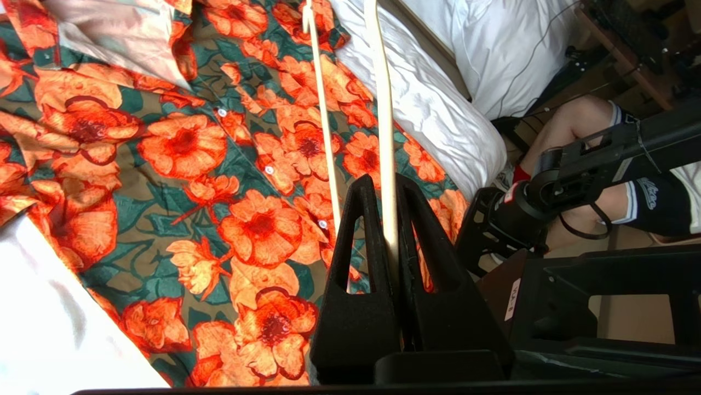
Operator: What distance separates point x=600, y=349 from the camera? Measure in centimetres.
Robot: Somewhere near 20.7 cm.
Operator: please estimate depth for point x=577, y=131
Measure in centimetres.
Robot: It's about 136.1 cm away.
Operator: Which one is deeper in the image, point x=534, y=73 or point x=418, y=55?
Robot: It's point x=534, y=73.
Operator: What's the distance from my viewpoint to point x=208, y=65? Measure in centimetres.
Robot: The camera is 52.0 cm from point x=208, y=65.
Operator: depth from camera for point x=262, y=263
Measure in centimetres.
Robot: It's 42.8 cm away.
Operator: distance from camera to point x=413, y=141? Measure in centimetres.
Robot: Roughly 63.8 cm.
